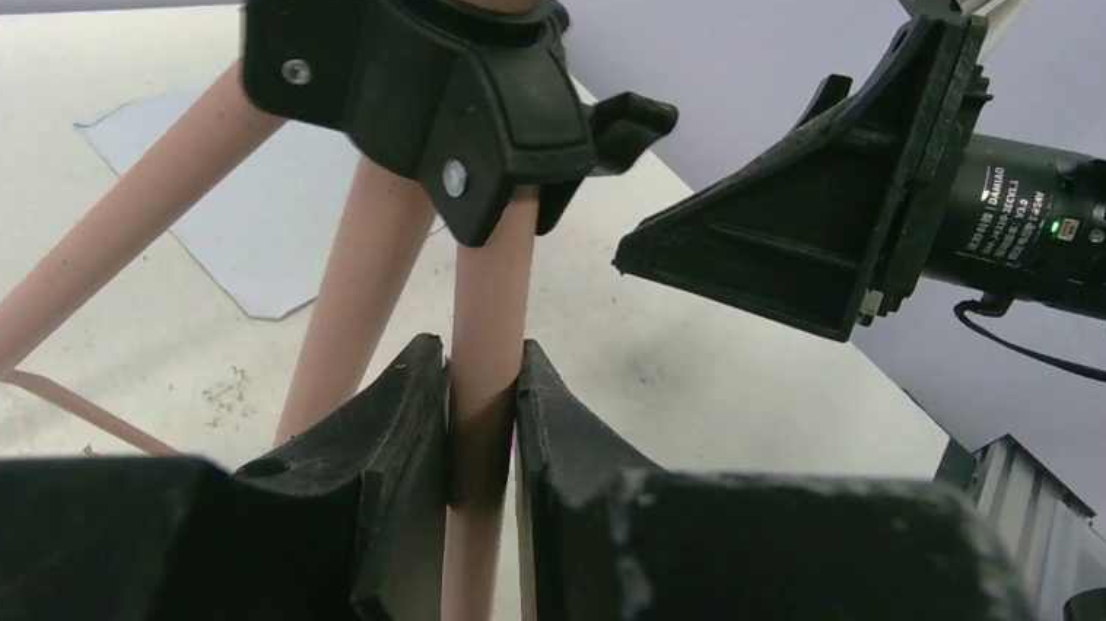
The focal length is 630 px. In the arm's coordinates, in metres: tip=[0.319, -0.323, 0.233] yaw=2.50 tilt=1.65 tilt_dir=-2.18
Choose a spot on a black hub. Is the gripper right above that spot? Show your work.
Black hub: at (428, 83)
Where the gripper would land: (306, 611)
Error right in the image ≈ -0.033 m (as if seen from straight overhead; perspective puts the point's pixel right of the landing spot)
Error up in the image ≈ 0.005 m
Image right, in the arm's axes = (cos(yaw), sin(yaw)) = (cos(2.50), sin(2.50)) = (-0.801, 0.598)
Image up, in the arm's axes = (-sin(yaw), cos(yaw)) = (-0.598, -0.801)
Move = error right × image right + error up × image up = -0.033 × (-0.801, 0.598) + 0.005 × (-0.598, -0.801) = (0.023, -0.024) m
Target = tip + move = (0.319, -0.323) + (0.023, -0.024) = (0.342, -0.347) m
Distance to move = √(0.023² + (-0.024)²) = 0.033 m
Lined up (within 0.02 m)? 0.033 ≥ 0.02, so no
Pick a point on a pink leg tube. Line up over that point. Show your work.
Pink leg tube: at (485, 287)
Where the gripper would land: (306, 611)
Error right in the image ≈ -0.012 m (as if seen from straight overhead; perspective puts the point's pixel right of the landing spot)
Error up in the image ≈ -0.015 m (as if seen from straight overhead; perspective puts the point's pixel above the landing spot)
Image right, in the arm's axes = (cos(yaw), sin(yaw)) = (cos(2.50), sin(2.50)) = (-0.801, 0.598)
Image up, in the arm's axes = (-sin(yaw), cos(yaw)) = (-0.598, -0.801)
Move = error right × image right + error up × image up = -0.012 × (-0.801, 0.598) + (-0.015) × (-0.598, -0.801) = (0.019, 0.005) m
Target = tip + move = (0.319, -0.323) + (0.019, 0.005) = (0.338, -0.318) m
Distance to move = √(0.019² + 0.005²) = 0.01965 m
Lined up before moving (within 0.02 m)? 0.01965 < 0.02, so yes
